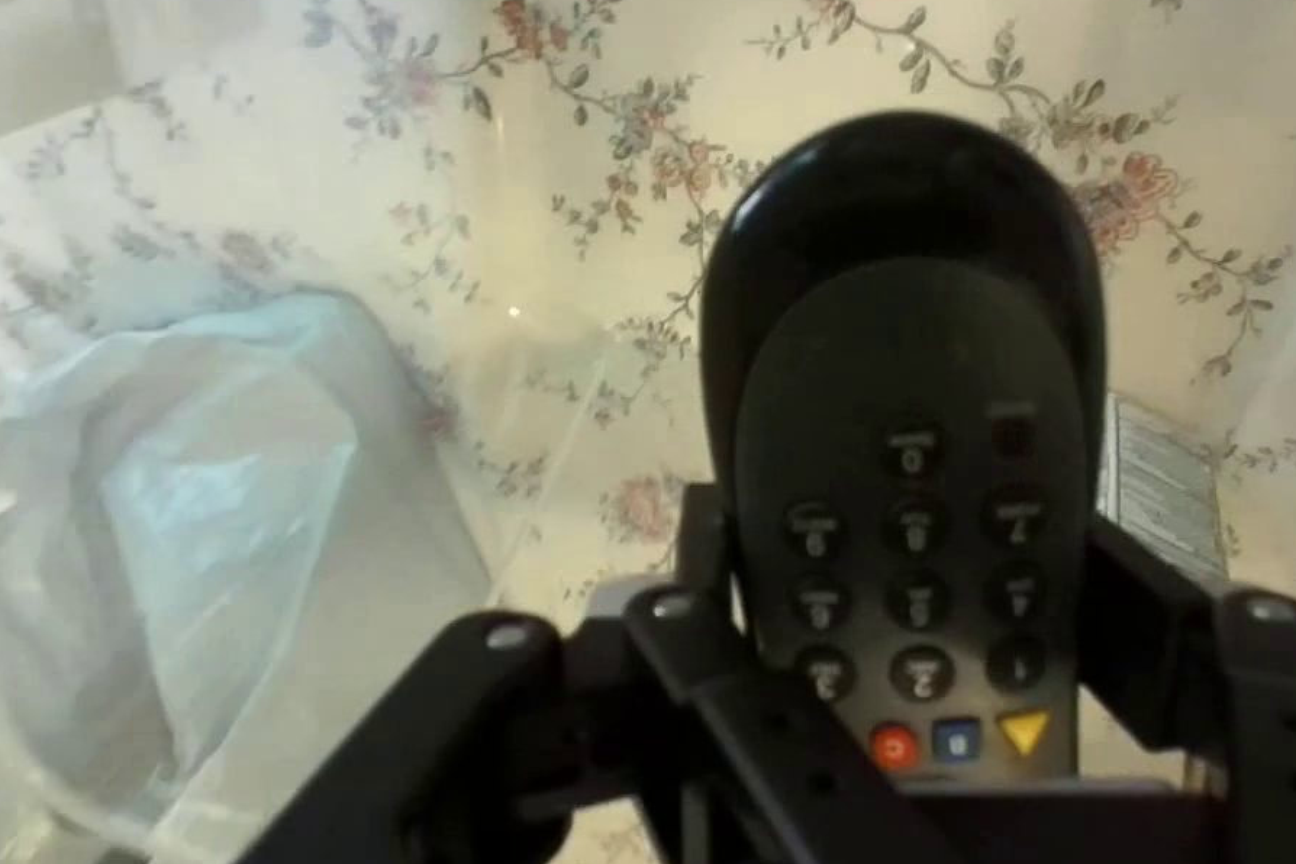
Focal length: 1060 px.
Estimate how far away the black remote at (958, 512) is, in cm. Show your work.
Actual size ≈ 4.8 cm
Endpoints: (728, 496), (1088, 521)
Apparent size = √((1088 − 728)² + (521 − 496)²) = 361 px
Distance from the camera = focal length × actual size / apparent size = 1060 × 4.8 / 361 = 14.1 cm
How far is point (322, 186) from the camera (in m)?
0.47
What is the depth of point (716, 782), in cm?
9.6
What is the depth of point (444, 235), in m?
0.47
